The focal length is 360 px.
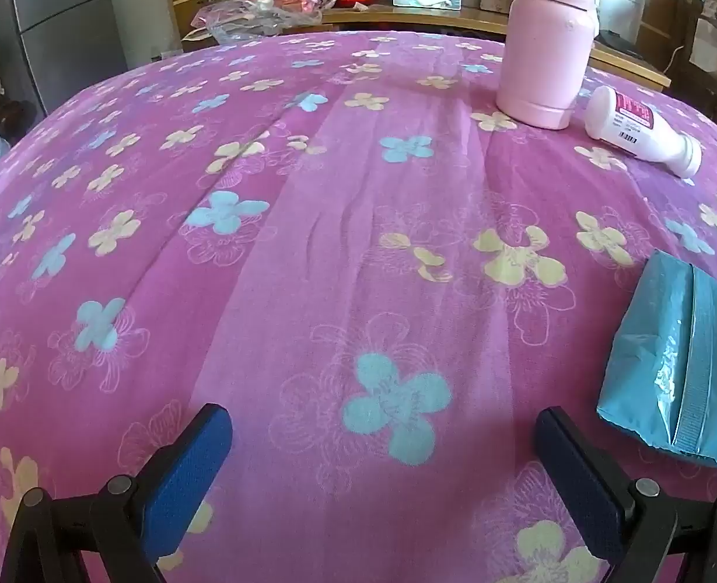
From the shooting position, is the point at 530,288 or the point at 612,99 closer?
the point at 530,288

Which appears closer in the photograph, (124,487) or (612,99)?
(124,487)

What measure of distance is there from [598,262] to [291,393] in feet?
0.502

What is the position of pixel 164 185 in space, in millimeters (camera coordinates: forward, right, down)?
(211, -132, -73)

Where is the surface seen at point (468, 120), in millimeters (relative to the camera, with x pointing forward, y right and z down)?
(244, 82, -132)

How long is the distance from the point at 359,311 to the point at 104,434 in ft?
0.382

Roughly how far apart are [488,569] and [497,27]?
135.7cm

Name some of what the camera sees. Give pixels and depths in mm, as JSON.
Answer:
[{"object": "pink flask", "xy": [550, 37], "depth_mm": 182}, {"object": "white bottle", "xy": [642, 129], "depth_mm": 193}, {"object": "wooden sideboard", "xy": [388, 16], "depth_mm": 951}, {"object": "pink flowered cloth", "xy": [364, 258], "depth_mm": 156}, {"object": "blue foil packet", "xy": [679, 374], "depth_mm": 89}]

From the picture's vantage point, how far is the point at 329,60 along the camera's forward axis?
36.7 centimetres

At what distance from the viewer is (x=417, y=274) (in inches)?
5.85

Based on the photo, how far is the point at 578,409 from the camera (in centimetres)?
10.6

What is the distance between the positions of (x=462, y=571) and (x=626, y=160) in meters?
0.301

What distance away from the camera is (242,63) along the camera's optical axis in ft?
1.327

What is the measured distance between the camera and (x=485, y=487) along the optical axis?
0.308 ft

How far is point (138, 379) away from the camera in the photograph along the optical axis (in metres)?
0.123

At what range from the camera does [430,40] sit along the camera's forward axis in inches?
17.49

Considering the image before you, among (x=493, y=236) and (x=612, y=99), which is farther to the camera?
(x=612, y=99)

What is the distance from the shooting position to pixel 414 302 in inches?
5.51
